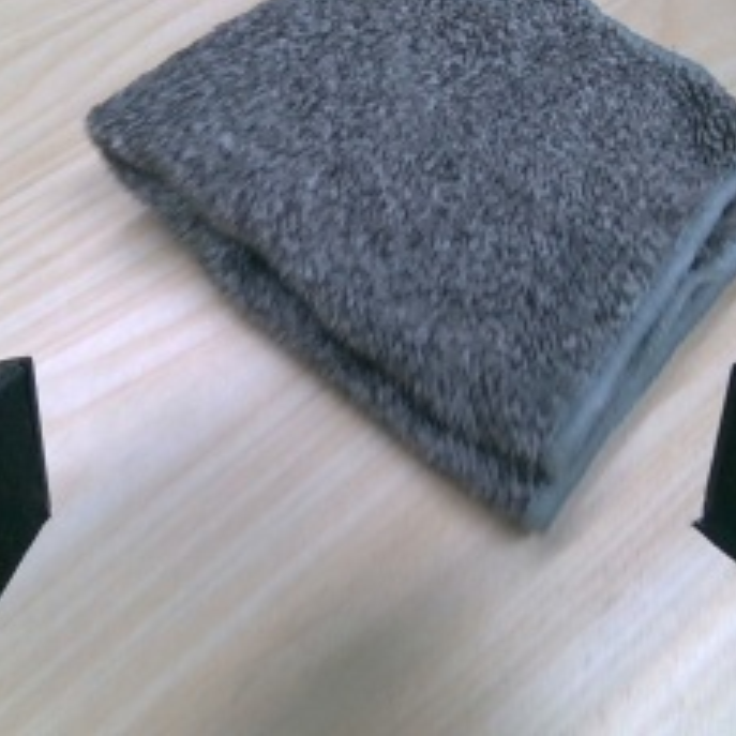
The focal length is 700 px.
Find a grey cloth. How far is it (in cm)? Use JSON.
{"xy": [470, 188], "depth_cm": 17.3}
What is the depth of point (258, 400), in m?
0.169
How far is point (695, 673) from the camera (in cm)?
14.3
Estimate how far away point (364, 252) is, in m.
0.163
